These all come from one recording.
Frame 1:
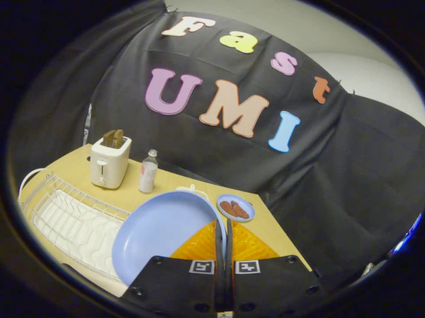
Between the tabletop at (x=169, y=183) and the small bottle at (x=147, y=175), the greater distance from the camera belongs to the tabletop.
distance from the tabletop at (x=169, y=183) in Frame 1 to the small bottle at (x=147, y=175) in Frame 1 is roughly 0.178 metres
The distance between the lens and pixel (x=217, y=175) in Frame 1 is 0.898 metres.
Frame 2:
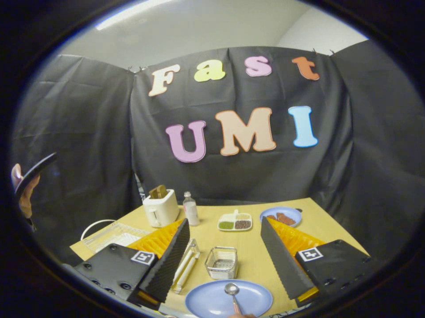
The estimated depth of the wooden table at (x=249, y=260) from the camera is 0.343 metres.
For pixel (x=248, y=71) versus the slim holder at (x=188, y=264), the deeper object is pixel (x=248, y=71).
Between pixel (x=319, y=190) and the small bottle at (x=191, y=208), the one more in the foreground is the small bottle at (x=191, y=208).
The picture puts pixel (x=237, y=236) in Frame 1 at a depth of 0.103 metres.
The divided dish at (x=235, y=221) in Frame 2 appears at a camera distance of 0.591 metres.
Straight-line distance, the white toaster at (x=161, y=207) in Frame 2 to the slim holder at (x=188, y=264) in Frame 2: 0.318 metres.
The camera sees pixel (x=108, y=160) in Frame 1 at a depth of 0.386 metres.
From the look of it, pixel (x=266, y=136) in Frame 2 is 0.828 metres from the camera.
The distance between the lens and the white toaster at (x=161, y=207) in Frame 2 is 0.581 metres.
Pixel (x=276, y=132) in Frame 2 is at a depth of 0.810 metres.
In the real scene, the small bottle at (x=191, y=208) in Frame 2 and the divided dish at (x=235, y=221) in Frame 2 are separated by 0.209 metres, point to point.
